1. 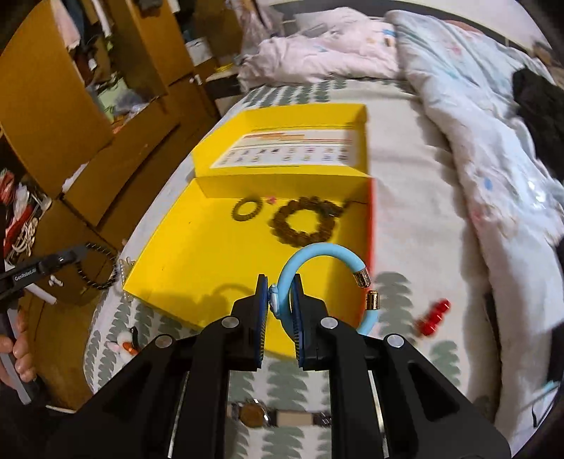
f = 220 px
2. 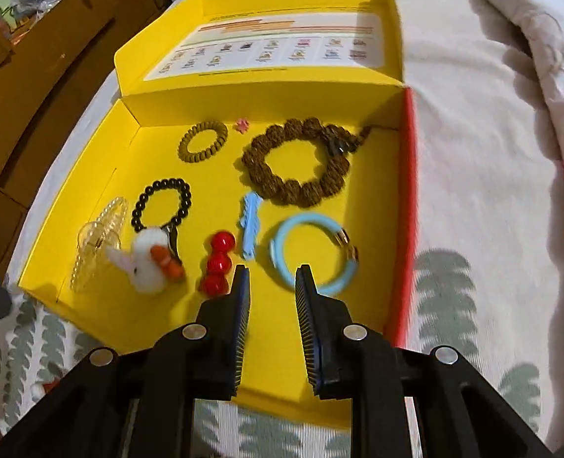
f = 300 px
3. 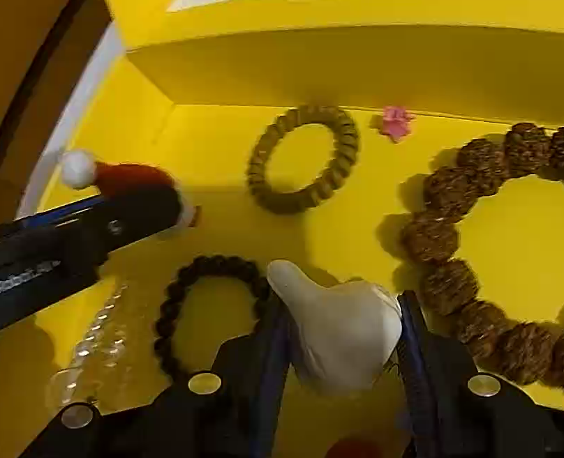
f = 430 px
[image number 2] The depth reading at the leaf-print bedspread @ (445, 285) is 0.20 meters.
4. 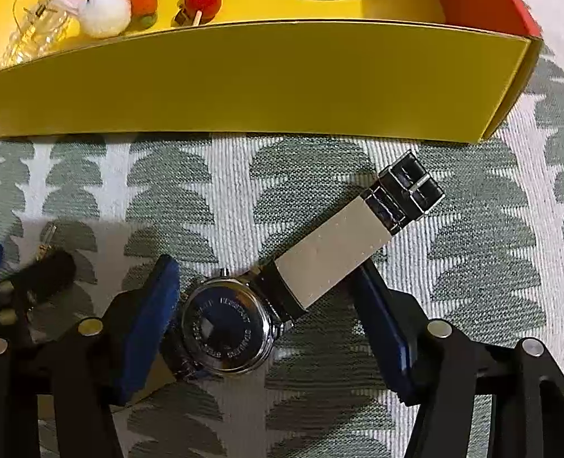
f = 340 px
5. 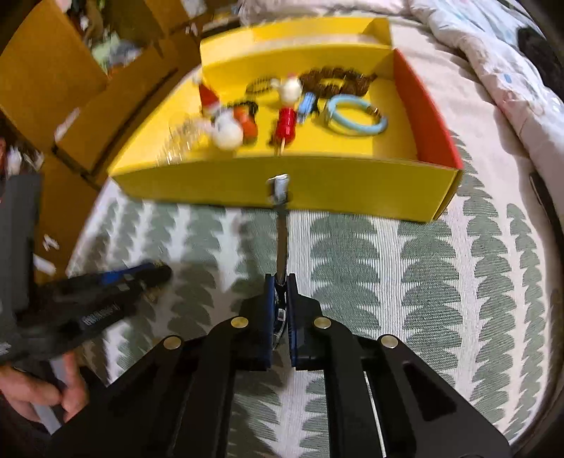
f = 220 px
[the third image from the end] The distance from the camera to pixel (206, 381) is 0.08 meters.
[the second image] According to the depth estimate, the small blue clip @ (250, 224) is 0.24 meters from the camera.
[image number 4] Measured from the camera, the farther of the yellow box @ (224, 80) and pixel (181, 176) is pixel (181, 176).
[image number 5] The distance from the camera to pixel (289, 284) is 0.11 meters.
